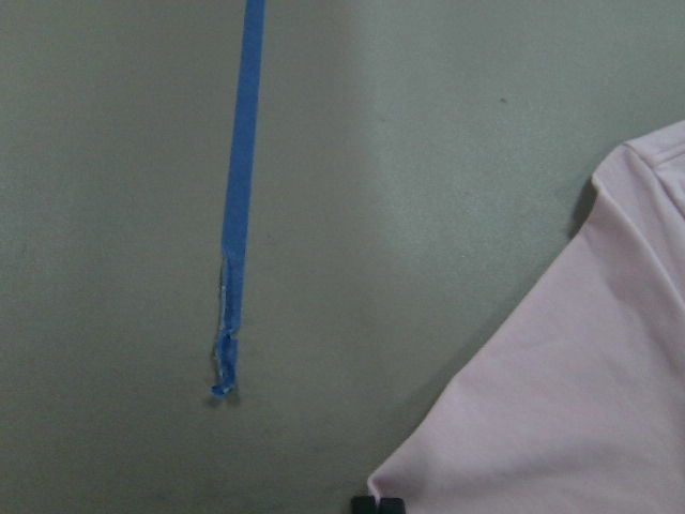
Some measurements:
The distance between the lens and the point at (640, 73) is 0.253 metres.
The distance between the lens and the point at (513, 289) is 0.198 metres.
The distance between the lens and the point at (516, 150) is 0.227 metres.
